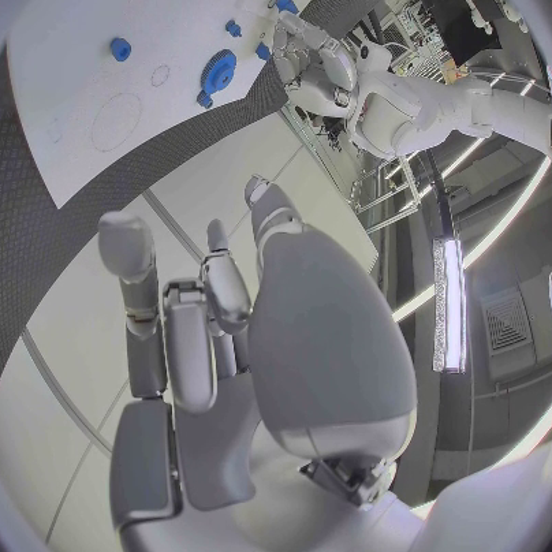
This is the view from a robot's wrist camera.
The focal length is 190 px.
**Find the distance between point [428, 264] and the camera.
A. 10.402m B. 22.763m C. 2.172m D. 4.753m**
C

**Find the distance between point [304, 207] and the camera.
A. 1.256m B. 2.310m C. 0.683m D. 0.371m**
A

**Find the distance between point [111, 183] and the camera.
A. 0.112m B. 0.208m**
B

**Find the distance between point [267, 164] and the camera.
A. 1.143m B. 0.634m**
A

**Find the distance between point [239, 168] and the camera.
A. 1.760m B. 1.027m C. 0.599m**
B

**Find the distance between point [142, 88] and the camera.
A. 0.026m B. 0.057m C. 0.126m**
C

